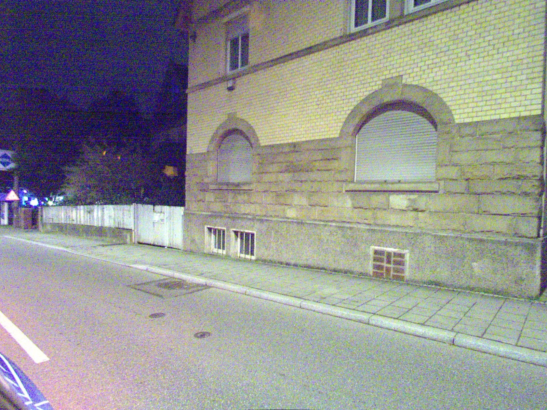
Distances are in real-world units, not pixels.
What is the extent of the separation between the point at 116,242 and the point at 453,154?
1303cm

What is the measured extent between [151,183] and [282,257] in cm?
1207

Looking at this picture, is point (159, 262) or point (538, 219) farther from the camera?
point (159, 262)

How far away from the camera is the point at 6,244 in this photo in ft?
52.2

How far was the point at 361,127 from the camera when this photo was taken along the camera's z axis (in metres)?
6.99

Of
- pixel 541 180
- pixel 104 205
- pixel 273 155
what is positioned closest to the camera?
pixel 541 180

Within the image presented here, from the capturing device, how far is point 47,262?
395 inches

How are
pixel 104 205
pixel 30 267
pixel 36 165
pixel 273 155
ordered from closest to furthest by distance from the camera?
pixel 273 155, pixel 30 267, pixel 104 205, pixel 36 165

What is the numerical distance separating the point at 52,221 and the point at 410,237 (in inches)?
846

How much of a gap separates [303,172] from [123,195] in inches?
397

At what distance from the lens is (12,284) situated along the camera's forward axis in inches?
274

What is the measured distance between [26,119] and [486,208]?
35.2m

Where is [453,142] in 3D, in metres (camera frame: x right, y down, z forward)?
(3.01, -1.02, 5.61)

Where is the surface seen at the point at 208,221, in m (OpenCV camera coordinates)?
(-1.90, 0.49, 10.12)

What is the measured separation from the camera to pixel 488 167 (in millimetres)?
5239

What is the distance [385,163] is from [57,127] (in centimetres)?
3289

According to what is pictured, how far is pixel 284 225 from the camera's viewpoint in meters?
8.08

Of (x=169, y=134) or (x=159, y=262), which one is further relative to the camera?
(x=169, y=134)

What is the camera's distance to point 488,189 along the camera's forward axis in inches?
206

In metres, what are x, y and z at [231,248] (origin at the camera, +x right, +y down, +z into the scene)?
(-1.14, 1.18, 9.46)

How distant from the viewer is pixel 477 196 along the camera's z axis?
5.35 m

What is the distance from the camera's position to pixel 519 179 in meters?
4.98

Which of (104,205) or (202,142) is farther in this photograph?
(104,205)
